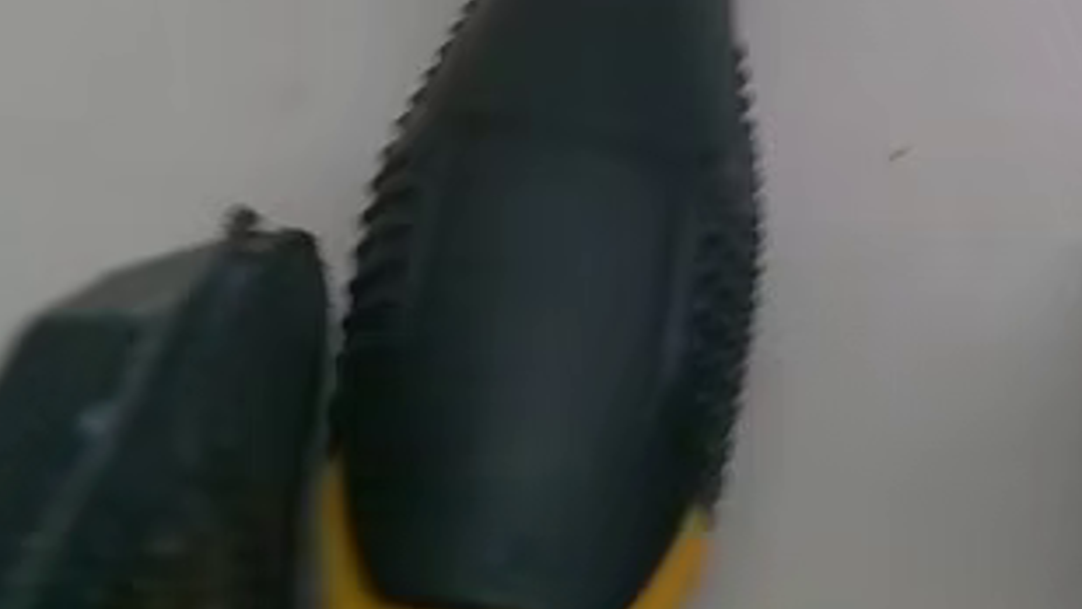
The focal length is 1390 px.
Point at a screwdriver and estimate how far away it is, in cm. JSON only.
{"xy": [548, 288], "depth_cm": 8.2}
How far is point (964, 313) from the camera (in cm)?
10.3
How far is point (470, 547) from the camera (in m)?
0.08
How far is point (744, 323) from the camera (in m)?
0.09
